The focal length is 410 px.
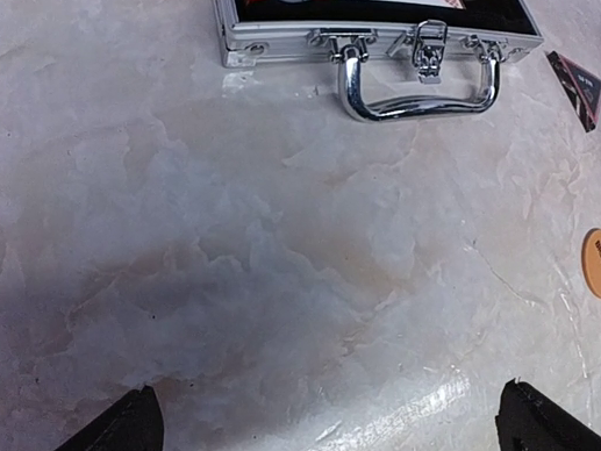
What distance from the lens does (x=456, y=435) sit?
17.8cm

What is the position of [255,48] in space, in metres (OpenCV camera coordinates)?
(-0.022, -0.082, 0.178)

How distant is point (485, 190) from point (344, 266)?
9.7cm

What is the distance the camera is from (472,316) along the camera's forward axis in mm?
195

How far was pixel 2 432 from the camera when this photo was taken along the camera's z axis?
0.418 ft

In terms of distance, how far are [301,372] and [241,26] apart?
0.493 feet

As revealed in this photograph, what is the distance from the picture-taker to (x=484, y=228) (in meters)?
0.208

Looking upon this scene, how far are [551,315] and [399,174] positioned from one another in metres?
0.128

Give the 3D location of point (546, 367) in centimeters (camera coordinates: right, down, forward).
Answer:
(14.3, 8.5, 20.0)

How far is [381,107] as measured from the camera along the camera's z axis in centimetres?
19.6

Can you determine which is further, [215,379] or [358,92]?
[358,92]

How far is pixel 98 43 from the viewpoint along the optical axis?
0.175 m

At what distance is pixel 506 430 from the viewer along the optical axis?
86 mm

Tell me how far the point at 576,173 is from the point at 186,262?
25.7 cm

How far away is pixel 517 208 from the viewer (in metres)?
0.218

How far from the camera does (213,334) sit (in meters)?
0.162

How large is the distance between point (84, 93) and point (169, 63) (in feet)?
0.144

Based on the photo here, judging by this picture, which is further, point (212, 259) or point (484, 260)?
point (484, 260)

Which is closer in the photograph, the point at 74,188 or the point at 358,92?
the point at 74,188

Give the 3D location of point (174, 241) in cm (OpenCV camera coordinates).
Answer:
(-5.2, 0.7, 16.7)

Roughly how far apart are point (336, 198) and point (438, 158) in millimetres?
65
